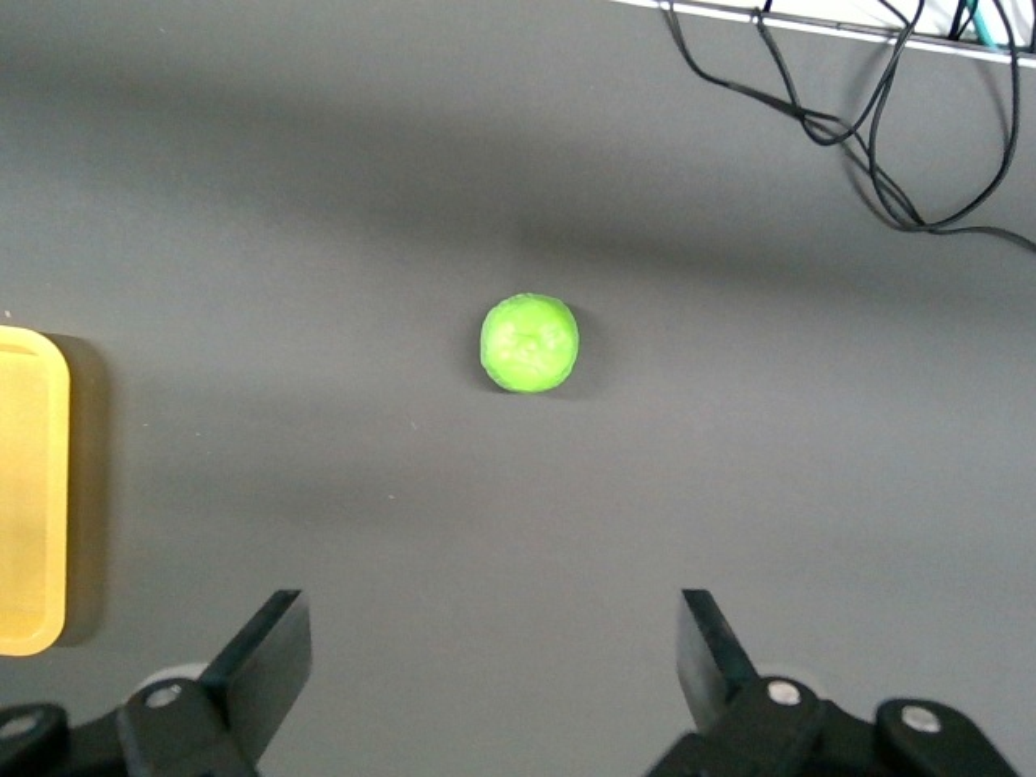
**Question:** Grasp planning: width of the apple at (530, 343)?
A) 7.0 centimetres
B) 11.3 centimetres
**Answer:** A) 7.0 centimetres

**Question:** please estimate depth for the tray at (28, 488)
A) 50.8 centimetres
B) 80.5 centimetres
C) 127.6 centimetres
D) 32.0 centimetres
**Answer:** A) 50.8 centimetres

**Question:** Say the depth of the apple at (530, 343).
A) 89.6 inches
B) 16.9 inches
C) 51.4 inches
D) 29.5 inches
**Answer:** B) 16.9 inches

